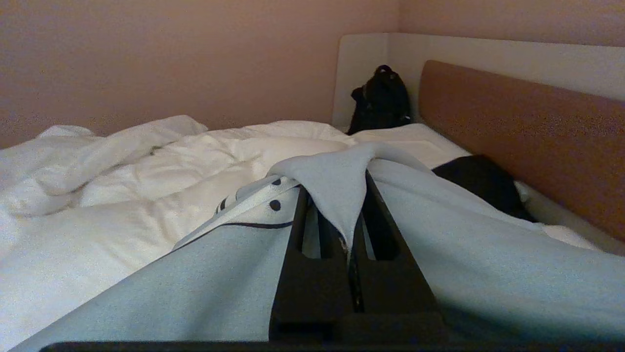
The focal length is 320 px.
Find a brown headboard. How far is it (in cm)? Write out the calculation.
Location: (527, 131)
Opposite edges: (512, 174), (563, 89)
Size in pixels = √((563 − 512)² + (174 − 89)²) = 99 px
Real size ≈ 30.0 cm
Distance from the camera = focal length × real size ÷ size in pixels = 320 × 30.0 ÷ 99 = 97.0 cm
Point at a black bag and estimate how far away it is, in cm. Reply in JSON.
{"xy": [382, 100], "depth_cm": 175.5}
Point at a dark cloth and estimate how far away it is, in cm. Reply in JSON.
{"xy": [481, 180], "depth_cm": 110.1}
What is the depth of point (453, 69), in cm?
139.0
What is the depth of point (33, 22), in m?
1.745
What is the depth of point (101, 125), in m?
2.038
